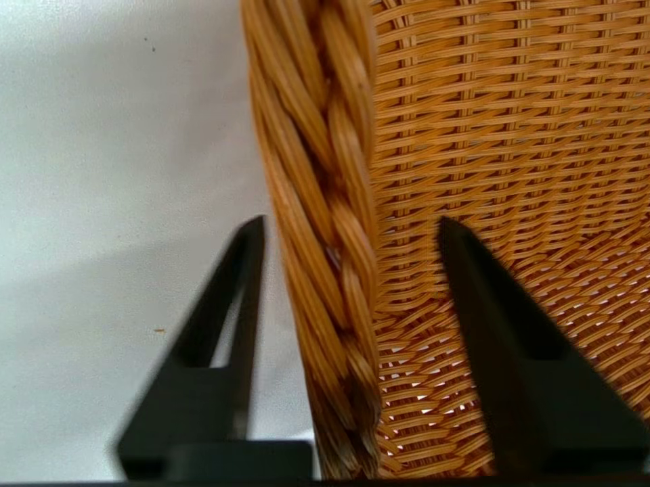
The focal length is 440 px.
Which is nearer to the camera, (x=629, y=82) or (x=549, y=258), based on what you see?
(x=629, y=82)

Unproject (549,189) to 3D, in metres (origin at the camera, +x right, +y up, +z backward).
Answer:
(0.103, 0.025, -0.200)

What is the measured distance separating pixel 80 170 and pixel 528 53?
0.534 feet

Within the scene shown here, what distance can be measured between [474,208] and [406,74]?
0.067m

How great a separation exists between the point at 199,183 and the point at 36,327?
0.066 meters

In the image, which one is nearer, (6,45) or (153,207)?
(6,45)

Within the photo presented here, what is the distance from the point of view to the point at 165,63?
0.119 m

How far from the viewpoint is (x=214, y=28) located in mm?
121

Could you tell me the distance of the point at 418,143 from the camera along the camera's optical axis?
0.537 ft

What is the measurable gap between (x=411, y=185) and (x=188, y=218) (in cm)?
8.4

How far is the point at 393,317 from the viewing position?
19.1 centimetres

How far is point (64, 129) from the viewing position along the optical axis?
4.57 inches

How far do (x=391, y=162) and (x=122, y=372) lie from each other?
12.2cm

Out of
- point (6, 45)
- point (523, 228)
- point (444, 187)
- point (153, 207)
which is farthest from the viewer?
point (523, 228)

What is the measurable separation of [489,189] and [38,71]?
0.534 ft

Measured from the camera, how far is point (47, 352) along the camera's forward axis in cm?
13.6

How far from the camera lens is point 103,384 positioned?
5.87 inches

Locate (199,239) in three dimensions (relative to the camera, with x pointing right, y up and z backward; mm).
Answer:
(-42, 1, -145)

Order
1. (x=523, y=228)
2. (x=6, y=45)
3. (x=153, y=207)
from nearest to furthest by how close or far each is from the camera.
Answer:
(x=6, y=45)
(x=153, y=207)
(x=523, y=228)

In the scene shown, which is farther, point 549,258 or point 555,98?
point 549,258

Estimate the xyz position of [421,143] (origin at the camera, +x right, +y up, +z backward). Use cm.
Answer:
(3.6, 3.8, -16.4)

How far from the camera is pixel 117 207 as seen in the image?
12.9cm

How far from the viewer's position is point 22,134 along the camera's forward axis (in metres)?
0.112
